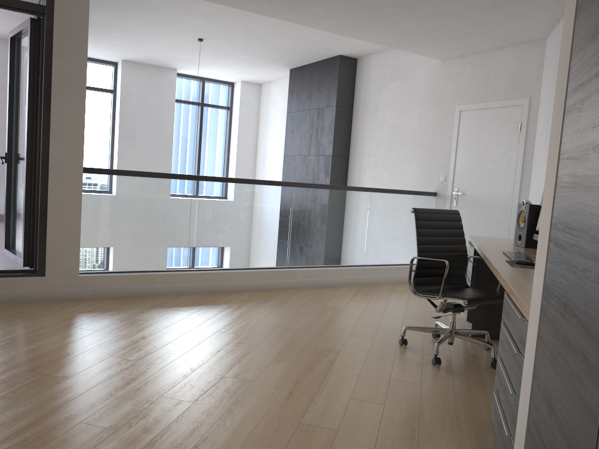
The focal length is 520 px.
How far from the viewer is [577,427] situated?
1137 mm

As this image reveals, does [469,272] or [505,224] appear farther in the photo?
[505,224]

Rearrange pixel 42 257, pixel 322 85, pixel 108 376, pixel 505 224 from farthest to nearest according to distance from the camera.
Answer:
pixel 322 85, pixel 505 224, pixel 42 257, pixel 108 376

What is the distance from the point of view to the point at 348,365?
3.24m

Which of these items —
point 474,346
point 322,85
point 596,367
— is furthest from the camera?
point 322,85

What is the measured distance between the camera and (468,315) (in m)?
4.09

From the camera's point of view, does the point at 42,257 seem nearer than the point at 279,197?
Yes

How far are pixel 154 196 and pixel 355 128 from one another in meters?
4.01

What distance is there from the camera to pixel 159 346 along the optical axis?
131 inches

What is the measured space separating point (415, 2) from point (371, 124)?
3103 mm

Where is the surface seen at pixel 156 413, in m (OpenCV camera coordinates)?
(-0.66, 0.88, 2.41)

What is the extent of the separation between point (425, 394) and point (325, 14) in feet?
11.8

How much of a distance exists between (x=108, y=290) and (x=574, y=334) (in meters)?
3.93

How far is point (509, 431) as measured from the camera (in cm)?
190

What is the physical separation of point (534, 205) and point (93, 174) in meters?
3.51

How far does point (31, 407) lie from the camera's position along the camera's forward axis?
2377mm

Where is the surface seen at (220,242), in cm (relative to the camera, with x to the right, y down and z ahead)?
(-76, 18, 500)

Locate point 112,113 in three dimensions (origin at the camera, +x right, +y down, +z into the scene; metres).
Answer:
(-3.44, -2.04, 9.53)

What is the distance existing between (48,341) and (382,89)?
5.53 m

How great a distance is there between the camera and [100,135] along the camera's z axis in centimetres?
957

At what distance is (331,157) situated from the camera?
7.76 meters

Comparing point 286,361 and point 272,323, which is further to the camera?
point 272,323

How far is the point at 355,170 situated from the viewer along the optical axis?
7771 mm
